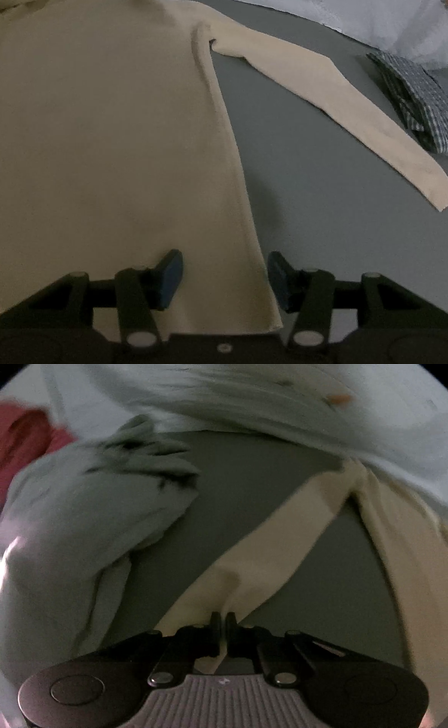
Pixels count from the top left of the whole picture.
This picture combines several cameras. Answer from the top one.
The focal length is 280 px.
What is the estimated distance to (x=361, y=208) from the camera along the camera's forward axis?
221mm

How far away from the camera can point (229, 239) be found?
170 millimetres

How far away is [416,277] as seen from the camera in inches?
7.57

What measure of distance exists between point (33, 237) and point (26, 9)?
0.39 m

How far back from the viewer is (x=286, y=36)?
0.41 m

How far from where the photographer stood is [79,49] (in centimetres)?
25.6

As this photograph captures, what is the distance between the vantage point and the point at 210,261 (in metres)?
0.16

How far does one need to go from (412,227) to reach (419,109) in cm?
19.9

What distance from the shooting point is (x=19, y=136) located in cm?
17.8

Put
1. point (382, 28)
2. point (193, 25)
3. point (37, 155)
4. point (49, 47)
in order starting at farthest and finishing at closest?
point (382, 28), point (193, 25), point (49, 47), point (37, 155)

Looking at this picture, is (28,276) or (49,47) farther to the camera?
(49,47)

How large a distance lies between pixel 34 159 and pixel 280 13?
50.0 cm

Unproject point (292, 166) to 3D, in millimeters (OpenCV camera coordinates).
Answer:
(56, -13, 228)

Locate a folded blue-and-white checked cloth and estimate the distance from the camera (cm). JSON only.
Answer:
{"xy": [430, 106], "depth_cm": 31.4}

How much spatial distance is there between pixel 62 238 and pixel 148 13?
322 mm

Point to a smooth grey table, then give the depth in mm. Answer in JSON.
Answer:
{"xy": [335, 227], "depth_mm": 202}

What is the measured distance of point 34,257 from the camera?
13.5 centimetres

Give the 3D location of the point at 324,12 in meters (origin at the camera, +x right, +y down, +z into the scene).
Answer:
(0.208, -0.356, 0.492)

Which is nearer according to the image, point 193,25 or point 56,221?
point 56,221
